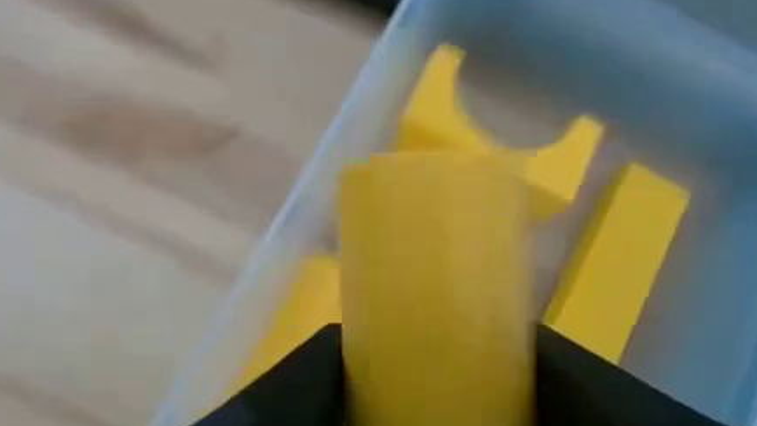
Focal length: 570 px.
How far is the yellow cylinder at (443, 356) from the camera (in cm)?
8.9
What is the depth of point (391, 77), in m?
0.174
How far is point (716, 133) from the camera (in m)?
0.182
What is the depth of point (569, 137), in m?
0.182
